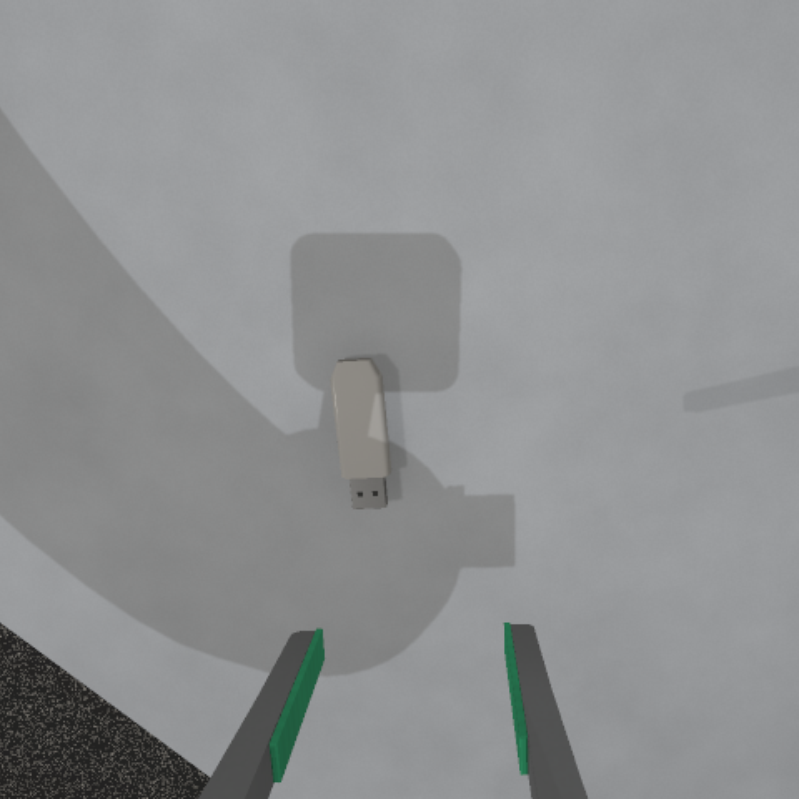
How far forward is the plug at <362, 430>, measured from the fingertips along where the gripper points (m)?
0.095 m

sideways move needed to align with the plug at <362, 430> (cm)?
left 2.4 cm

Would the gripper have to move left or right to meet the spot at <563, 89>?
right

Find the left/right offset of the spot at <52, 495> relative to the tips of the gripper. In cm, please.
left 14.0 cm

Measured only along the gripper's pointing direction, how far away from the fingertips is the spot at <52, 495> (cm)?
10.7 cm

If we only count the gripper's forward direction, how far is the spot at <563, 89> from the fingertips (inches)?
3.7 in

